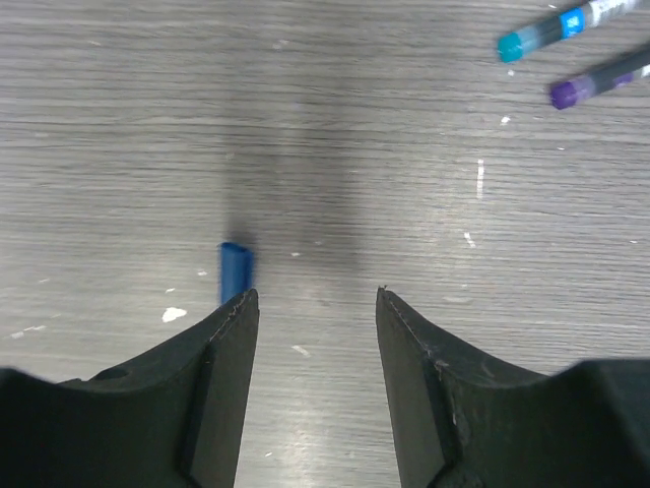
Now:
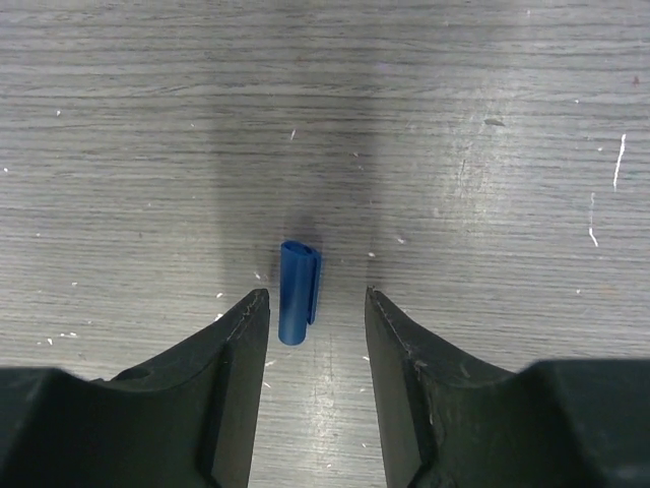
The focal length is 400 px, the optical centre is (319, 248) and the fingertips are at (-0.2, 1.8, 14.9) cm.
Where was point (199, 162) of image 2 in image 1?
[155, 176]
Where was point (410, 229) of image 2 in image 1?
[324, 233]
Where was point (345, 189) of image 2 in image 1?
[271, 200]
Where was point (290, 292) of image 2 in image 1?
[228, 287]
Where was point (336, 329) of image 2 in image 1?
[269, 321]
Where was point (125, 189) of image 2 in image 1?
[93, 198]
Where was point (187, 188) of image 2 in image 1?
[145, 198]
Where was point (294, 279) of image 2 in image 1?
[230, 275]
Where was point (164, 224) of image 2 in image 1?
[124, 228]
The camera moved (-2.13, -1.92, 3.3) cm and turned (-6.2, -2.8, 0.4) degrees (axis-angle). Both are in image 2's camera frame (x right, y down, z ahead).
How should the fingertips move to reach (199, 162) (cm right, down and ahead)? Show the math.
In image 1: (155, 176)
Lens distortion: small
Corrected for the turn = (155, 176) rotated by (6.2, 2.8, -0.4) degrees = (173, 133)
Disparity in y = 133 - 162 = -29 px
Pixels from centre = 133 - 248 = -115 px
Depth = (focal length · move down - pixels from centre · move ahead) / disparity = (400 · (-1.92) - (-115) · 3.3) / (-29) = (-768 - (-379.5)) / (-29) = -388.5 / (-29) = 13.4 cm
Right of the camera = (x - centre x) · depth / focal length = (199 - 319) · 13.4 / 400 = -4.0 cm
Down from the camera = (y - centre y) · depth / focal length = (162 - 248) · 13.4 / 400 = -2.9 cm
Offset = (right, down, depth) - fingertips = (-4.0, -2.9, 13.4) - (-0.2, 1.8, 14.9) = (-3.8, -4.7, -1.5) cm
Between the fingers? no
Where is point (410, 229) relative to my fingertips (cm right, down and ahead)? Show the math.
In image 1: (324, 233)
Lens distortion: small
Corrected for the turn = (324, 233) rotated by (6.2, 2.8, -0.4) degrees = (343, 189)
Disparity in x = 343 - 410 = -67 px
Pixels from centre = 343 - 319 = 24 px
Depth = (focal length · move right - pixels from centre · move ahead) / disparity = (400 · (-2.13) - 24 · 3.3) / (-67) = (-852 - 79.2) / (-67) = -931.2 / (-67) = 13.9 cm
Right of the camera = (x - centre x) · depth / focal length = (410 - 319) · 13.9 / 400 = 3.2 cm
Down from the camera = (y - centre y) · depth / focal length = (229 - 248) · 13.9 / 400 = -0.7 cm
Offset = (right, down, depth) - fingertips = (3.2, -0.7, 13.9) - (-0.2, 1.8, 14.9) = (3.4, -2.5, -1.0) cm
Between the fingers? no
